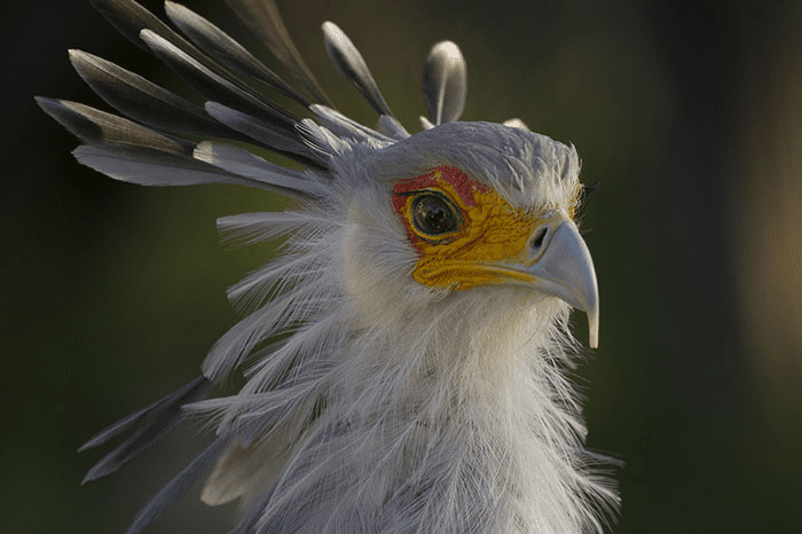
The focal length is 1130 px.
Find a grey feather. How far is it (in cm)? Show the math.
Position in the image: (157, 167)
Edge pixels: (75, 154), (299, 193)
Apparent span = sqrt((299 - 75)^2 + (193 - 154)^2) = 227 px
Actual span ≈ 9.5 cm
Distance from the camera = focal length * actual span / apparent span = 1130 * 9.5 / 227 = 47.3 cm
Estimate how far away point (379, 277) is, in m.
0.460
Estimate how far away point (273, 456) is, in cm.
48.6
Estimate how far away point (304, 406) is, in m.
0.470
